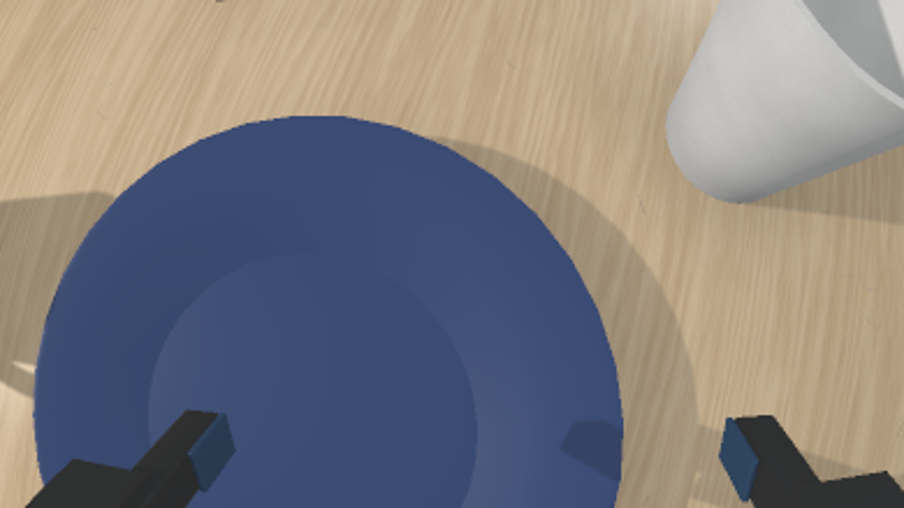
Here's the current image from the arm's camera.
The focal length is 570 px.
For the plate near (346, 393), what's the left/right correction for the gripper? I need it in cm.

4.8 cm left, approximately.

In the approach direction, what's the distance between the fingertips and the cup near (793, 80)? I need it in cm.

About 3.6 cm.

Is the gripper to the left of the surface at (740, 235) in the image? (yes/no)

yes

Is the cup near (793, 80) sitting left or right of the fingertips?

Hmm, right.

